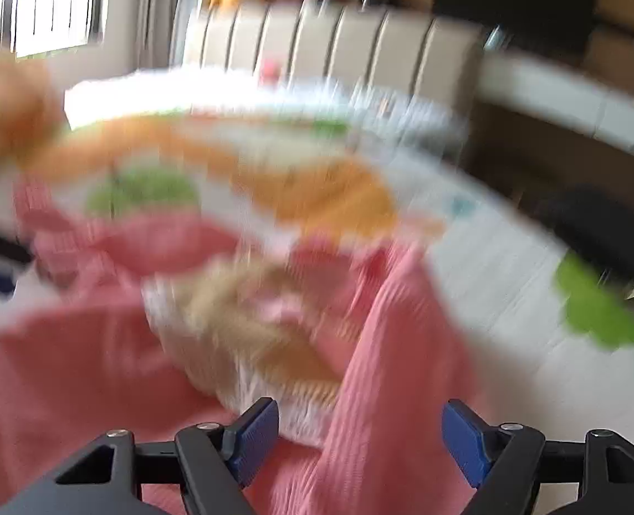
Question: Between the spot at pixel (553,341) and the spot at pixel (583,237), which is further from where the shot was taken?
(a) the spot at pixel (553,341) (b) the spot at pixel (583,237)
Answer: b

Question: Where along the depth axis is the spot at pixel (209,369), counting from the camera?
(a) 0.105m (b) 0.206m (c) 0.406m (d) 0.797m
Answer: b

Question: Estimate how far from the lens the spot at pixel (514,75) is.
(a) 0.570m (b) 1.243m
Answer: b

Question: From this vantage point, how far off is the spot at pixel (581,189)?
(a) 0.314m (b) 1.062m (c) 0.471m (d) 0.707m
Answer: b

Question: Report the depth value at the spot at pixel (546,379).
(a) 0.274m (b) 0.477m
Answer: a

